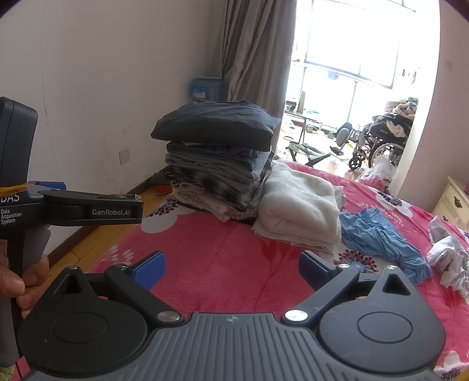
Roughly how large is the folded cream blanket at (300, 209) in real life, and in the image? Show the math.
Actual span ≈ 26.9 cm
Edges: (262, 196), (340, 224)
Apparent span = sqrt((340 - 262)^2 + (224 - 196)^2) = 83 px
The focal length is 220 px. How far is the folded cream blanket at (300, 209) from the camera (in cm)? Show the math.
Distance from the camera = focal length * actual span / apparent span = 220 * 26.9 / 83 = 71.3 cm
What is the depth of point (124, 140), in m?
1.424
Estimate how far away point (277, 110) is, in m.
1.817
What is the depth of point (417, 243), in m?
0.669
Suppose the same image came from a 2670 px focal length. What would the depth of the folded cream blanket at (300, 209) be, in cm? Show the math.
Distance from the camera = focal length * actual span / apparent span = 2670 * 26.9 / 83 = 865.3 cm
